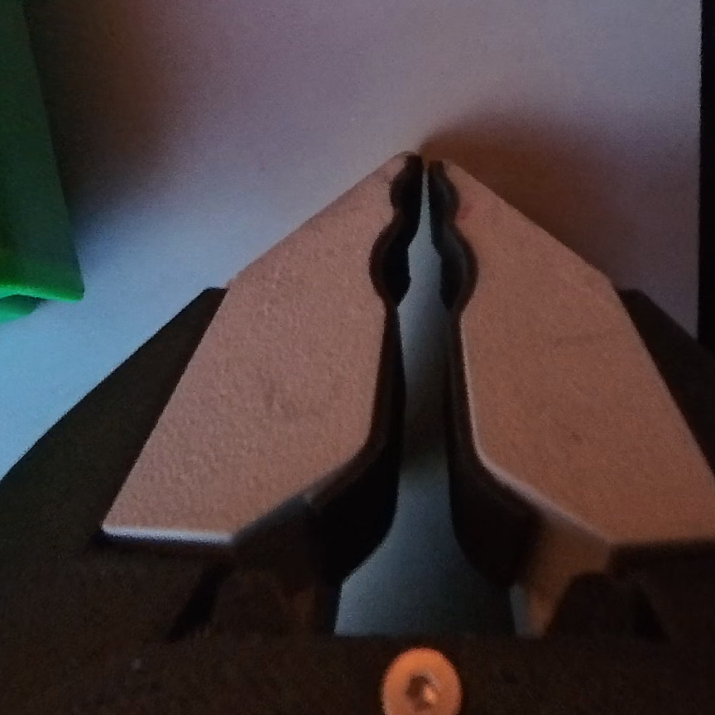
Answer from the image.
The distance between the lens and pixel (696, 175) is 145 mm.
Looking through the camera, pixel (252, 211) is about 149 mm away.
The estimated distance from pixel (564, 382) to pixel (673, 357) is 15 mm.
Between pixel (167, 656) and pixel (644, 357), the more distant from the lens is pixel (644, 357).
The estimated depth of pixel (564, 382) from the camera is 81 mm.
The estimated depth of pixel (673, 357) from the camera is 82 mm.
